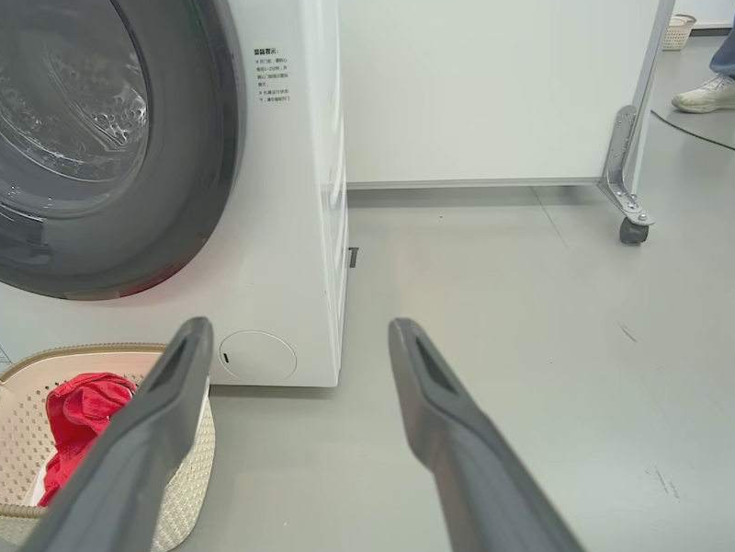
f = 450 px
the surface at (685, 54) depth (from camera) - 2.408 m.
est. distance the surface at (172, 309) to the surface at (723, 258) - 1.011 m.
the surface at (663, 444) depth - 0.617 m.
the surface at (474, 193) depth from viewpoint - 1.255 m.
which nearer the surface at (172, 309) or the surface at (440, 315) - The surface at (172, 309).
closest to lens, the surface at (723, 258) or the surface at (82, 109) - The surface at (82, 109).
